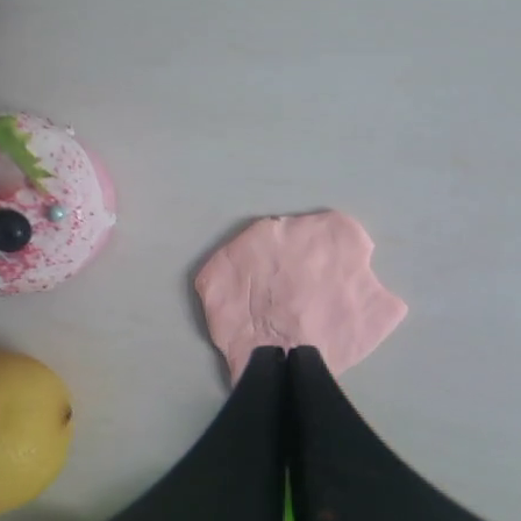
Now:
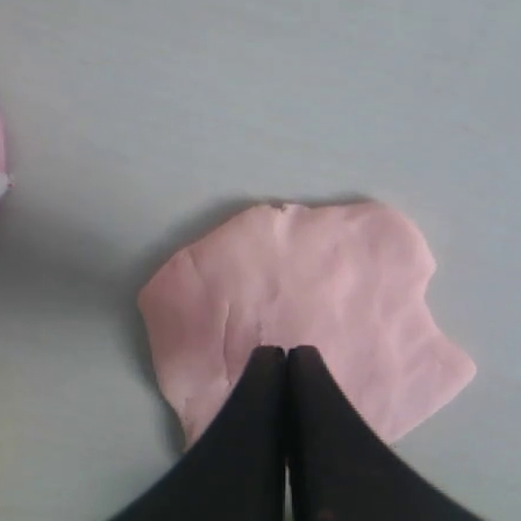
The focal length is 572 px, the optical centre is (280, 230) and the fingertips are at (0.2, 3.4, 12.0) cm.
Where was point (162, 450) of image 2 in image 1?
[215, 384]
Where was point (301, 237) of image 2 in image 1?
[290, 235]
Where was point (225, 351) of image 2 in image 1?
[250, 308]
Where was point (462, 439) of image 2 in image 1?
[405, 354]
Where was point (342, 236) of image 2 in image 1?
[315, 232]
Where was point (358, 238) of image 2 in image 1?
[325, 233]
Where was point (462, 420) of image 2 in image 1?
[403, 342]
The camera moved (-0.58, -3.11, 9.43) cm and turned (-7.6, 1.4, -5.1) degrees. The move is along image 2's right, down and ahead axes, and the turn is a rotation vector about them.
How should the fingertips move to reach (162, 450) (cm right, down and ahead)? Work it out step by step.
In image 1: (215, 384)
Lens distortion: small
Without the rotation = (215, 384) rotated by (7.6, -1.4, 5.1) degrees = (193, 299)
Parallax in y = 299 - 450 = -151 px
Pixels from centre = 299 - 230 = 69 px
Depth = (focal length * move down - pixels from centre * move ahead) / parallax = (572 * (-3.11) - 69 * 9.43) / (-151) = (-1778.92 - 650.67) / (-151) = -2429.59 / (-151) = 16.1 cm
Right of the camera = (x - centre x) * depth / focal length = (162 - 280) * 16.1 / 572 = -3.3 cm
Down from the camera = (y - centre y) * depth / focal length = (450 - 230) * 16.1 / 572 = 6.2 cm
Offset = (right, down, depth) - fingertips = (-3.3, 6.2, 16.1) - (0.2, 3.4, 12.0) = (-3.5, 2.8, 4.1) cm
Would the fingertips close on that exact spot? no
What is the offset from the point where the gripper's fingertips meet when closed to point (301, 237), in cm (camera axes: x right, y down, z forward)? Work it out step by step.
In image 1: (290, 235)
Lens distortion: small
Without the rotation = (290, 235) rotated by (7.6, -1.4, 5.1) degrees = (279, 159)
Parallax in y = 159 - 237 = -78 px
Pixels from centre = 159 - 230 = -71 px
Depth = (focal length * move down - pixels from centre * move ahead) / parallax = (572 * (-3.11) - (-71) * 9.43) / (-78) = (-1778.92 - (-669.53)) / (-78) = -1109.39 / (-78) = 14.2 cm
Right of the camera = (x - centre x) * depth / focal length = (301 - 280) * 14.2 / 572 = 0.5 cm
Down from the camera = (y - centre y) * depth / focal length = (237 - 230) * 14.2 / 572 = 0.2 cm
Offset = (right, down, depth) - fingertips = (0.5, 0.2, 14.2) - (0.2, 3.4, 12.0) = (0.3, -3.2, 2.2) cm
Would the fingertips close on that exact spot? no
